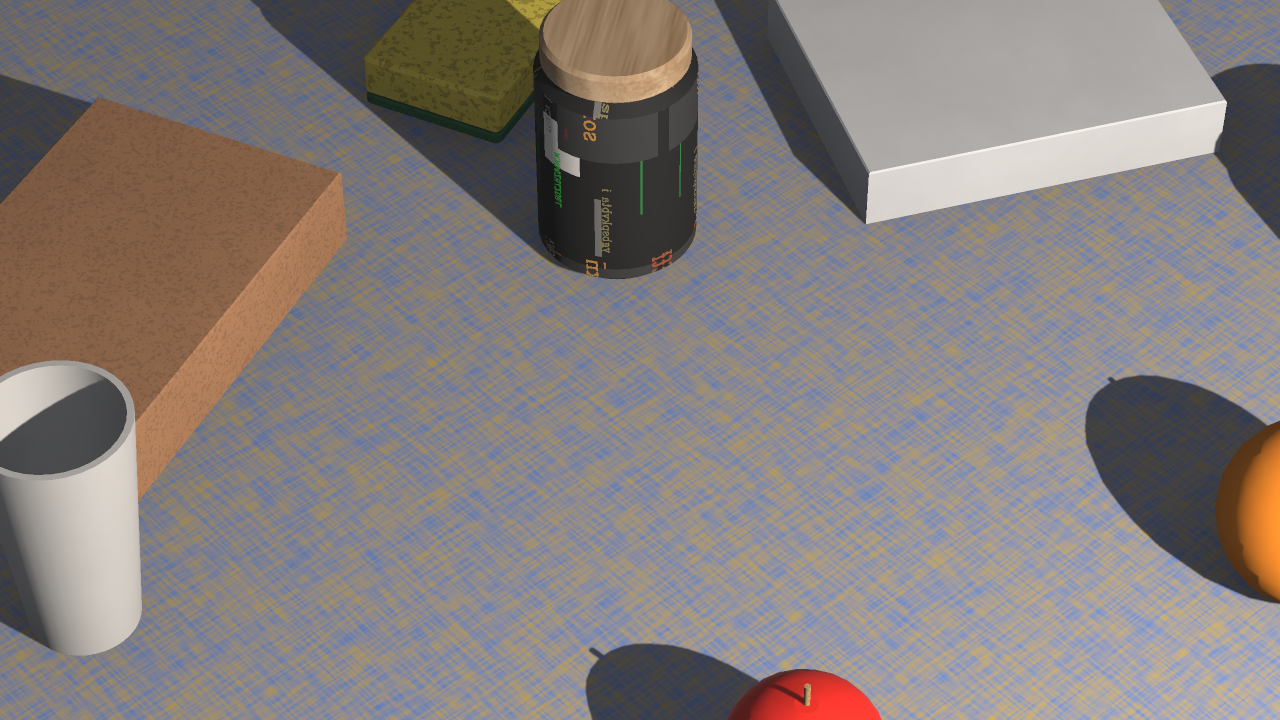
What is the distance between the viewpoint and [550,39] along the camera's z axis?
1.399 metres

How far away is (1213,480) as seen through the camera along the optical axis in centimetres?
137.4

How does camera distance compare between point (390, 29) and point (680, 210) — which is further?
point (390, 29)

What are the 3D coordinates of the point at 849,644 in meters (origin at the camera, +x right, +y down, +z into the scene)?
(0.085, 0.116, 1.309)

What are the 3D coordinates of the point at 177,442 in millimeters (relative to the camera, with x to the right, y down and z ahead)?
(-200, 36, 1384)

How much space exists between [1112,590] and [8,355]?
0.478 meters

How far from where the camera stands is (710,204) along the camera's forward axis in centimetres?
150.2

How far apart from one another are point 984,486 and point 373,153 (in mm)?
351

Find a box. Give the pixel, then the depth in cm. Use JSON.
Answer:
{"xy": [159, 261], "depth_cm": 141.4}

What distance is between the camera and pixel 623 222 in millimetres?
1434

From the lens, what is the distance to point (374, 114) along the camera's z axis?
5.085ft

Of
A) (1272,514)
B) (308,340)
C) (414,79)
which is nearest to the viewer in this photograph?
(1272,514)

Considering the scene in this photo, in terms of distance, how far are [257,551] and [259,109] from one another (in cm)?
29.0

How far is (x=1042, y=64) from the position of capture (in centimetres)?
152.5

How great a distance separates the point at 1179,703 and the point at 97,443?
0.446 metres

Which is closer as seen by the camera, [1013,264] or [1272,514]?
[1272,514]

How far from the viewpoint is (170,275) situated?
1.408 m

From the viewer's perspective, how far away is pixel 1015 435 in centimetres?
139.4

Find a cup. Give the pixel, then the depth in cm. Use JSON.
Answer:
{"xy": [74, 511], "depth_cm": 123.6}
